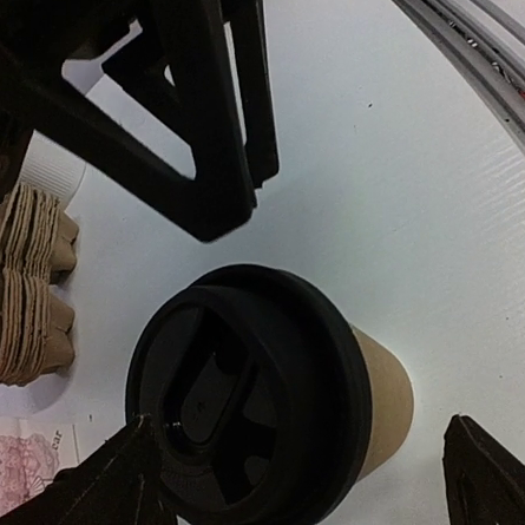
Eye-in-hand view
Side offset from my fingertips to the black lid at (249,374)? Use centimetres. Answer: 1.3 cm to the left to line up with the black lid at (249,374).
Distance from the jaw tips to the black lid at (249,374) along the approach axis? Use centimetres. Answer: Something like 0.9 cm.
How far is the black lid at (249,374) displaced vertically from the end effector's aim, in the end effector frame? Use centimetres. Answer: Estimate: 1.6 cm up.
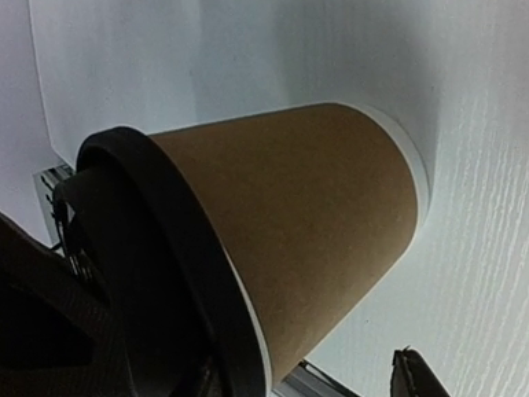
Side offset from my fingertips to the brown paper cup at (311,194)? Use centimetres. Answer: 0.1 cm to the right to line up with the brown paper cup at (311,194).
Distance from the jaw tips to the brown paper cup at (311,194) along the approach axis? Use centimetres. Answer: Something like 3.8 cm.
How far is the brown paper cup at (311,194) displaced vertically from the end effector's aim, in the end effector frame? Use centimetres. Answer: Estimate: 2.3 cm up.
